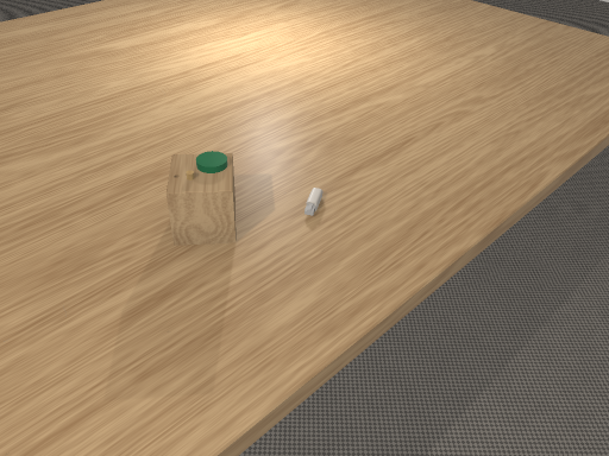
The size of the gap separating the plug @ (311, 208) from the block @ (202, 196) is 88 millimetres.
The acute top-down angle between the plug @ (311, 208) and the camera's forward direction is 13°.
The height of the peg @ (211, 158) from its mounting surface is 9 millimetres.
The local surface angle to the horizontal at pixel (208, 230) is 90°.
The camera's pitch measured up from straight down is 52°.
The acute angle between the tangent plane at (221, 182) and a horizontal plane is 0°.
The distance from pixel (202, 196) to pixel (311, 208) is 151 millimetres.
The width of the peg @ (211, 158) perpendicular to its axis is 37 millimetres.
